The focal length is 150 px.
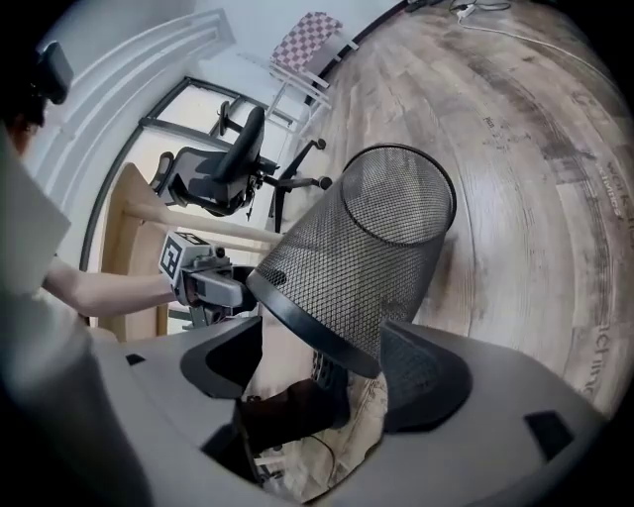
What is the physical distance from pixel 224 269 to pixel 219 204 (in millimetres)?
600

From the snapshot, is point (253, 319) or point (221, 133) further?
point (221, 133)

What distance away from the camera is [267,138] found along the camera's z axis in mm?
1565

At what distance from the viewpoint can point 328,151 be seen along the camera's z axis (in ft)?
2.552

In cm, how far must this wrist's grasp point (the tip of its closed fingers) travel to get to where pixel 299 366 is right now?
61.7

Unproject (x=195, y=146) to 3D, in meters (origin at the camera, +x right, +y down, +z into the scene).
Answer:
(-1.266, -1.076, 1.094)

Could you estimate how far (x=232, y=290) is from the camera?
0.142m

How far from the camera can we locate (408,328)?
0.200 feet

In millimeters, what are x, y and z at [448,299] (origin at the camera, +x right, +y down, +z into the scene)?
(249, 95, 227)

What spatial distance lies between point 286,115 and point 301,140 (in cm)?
44.2

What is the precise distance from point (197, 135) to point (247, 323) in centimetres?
197.6

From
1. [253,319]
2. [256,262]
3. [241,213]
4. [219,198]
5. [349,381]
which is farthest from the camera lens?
[241,213]

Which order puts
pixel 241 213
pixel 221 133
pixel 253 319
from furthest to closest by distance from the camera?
pixel 241 213, pixel 221 133, pixel 253 319

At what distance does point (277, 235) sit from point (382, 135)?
55.0 cm

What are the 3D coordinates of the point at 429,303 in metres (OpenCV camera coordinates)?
(0.226, 0.109, 0.255)

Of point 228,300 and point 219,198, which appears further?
point 219,198

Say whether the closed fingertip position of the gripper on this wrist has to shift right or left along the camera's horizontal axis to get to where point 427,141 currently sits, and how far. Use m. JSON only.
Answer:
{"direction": "right", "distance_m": 0.310}

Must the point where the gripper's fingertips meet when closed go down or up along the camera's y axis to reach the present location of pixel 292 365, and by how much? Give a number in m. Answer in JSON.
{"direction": "down", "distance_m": 0.473}

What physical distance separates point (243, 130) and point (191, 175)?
60.7 centimetres

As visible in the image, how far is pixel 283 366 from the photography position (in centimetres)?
63.4

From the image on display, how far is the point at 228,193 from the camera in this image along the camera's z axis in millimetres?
573

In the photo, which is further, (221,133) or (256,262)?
(256,262)

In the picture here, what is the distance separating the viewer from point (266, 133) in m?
1.552

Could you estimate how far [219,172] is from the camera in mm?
465

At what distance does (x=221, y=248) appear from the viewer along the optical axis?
0.235 meters

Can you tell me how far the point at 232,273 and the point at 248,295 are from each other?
0.117 meters

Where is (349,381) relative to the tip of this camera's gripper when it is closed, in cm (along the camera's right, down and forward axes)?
(9.4, 32.0, 23.2)
